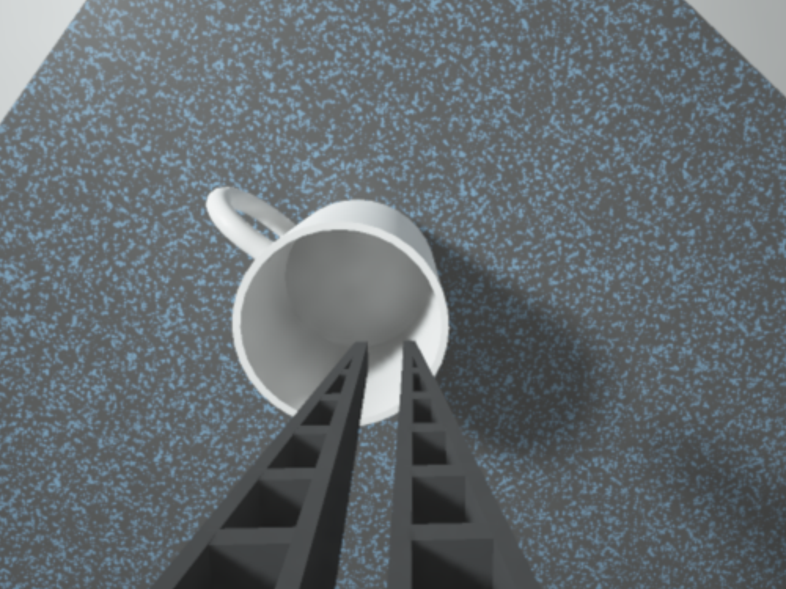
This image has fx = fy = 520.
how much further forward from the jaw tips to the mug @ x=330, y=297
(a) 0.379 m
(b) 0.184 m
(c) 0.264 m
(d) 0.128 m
d
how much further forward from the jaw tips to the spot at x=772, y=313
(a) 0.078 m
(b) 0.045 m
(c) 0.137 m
c
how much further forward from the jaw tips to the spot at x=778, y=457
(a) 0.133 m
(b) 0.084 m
a
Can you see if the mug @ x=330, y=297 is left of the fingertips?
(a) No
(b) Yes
b
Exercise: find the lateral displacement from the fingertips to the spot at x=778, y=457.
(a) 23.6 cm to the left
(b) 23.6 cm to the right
b
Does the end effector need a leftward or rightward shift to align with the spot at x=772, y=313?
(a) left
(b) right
b
